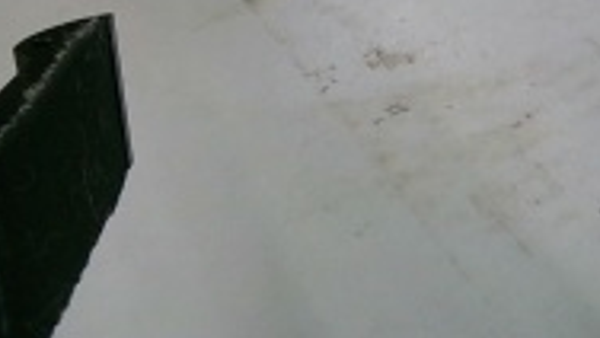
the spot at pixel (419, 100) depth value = 0.274m
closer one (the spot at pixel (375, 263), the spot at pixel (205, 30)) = the spot at pixel (375, 263)
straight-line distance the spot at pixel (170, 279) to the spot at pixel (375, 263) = 0.065m
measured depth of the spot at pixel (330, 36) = 0.302m
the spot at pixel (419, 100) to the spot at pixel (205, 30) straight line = 0.103m
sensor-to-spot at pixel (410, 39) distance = 0.299m
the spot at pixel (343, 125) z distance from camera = 0.266m
